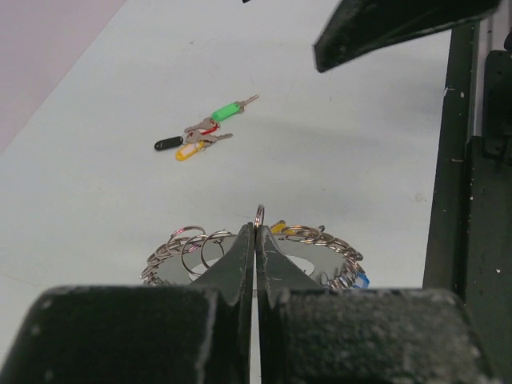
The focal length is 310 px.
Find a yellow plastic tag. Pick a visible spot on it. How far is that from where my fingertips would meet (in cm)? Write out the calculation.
Where the fingertips would meet: pixel (254, 231), depth ≈ 14.9 cm
Yellow plastic tag: pixel (193, 148), depth ≈ 48.7 cm
Forward = object depth − fingertip depth = 48.7 − 14.9 = 33.8 cm
Right of the fingertips ≈ -10.0 cm
Down from the fingertips ≈ -8.9 cm
Distance = √(forward² + right² + down²) = √(33.8² + (-10.0)² + (-8.9)²) = 36.4 cm
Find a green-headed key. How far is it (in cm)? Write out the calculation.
Position in the image: (237, 107)
Edges: (212, 118), (254, 100)
Span in pixels = √((254 − 212)² + (118 − 100)²) = 46 px
Real span ≈ 7.5 cm
Distance from the camera = focal length × real span ÷ span in pixels = 310 × 7.5 ÷ 46 = 50.5 cm
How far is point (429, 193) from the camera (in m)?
0.40
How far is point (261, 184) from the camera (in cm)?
44.1
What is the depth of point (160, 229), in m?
0.43
